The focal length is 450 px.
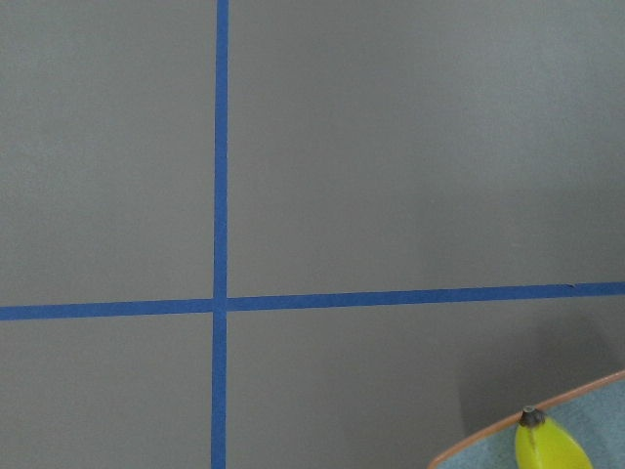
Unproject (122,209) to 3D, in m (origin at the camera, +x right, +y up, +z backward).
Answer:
(-0.148, 0.021, -0.354)

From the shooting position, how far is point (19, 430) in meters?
0.313

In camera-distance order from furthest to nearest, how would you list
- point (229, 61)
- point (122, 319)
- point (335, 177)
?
point (229, 61) > point (335, 177) > point (122, 319)

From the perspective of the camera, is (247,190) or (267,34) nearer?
(247,190)

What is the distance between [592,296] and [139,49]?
1.385 ft

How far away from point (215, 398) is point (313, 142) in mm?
211

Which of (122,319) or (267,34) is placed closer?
(122,319)

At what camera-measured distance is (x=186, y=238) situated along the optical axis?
350 millimetres

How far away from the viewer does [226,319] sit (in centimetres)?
33.6

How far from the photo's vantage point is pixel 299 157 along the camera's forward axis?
0.370 m

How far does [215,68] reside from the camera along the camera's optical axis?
0.388 metres

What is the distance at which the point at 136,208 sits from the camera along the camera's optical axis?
13.97 inches

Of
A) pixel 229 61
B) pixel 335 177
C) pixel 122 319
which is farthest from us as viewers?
pixel 229 61

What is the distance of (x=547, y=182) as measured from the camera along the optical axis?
0.371m

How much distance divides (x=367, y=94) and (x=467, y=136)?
91 mm

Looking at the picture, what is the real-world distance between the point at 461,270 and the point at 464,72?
0.175 metres

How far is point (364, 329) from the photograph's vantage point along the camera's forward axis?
337mm

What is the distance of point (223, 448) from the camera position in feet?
1.031

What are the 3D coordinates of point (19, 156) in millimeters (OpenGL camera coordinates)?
(-236, 64, -363)

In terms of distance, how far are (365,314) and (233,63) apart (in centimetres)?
23.8

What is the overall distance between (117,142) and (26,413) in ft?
0.695

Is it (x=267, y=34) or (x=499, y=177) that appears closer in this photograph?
(x=499, y=177)

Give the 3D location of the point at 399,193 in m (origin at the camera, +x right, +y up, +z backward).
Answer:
(0.070, 0.034, -0.364)
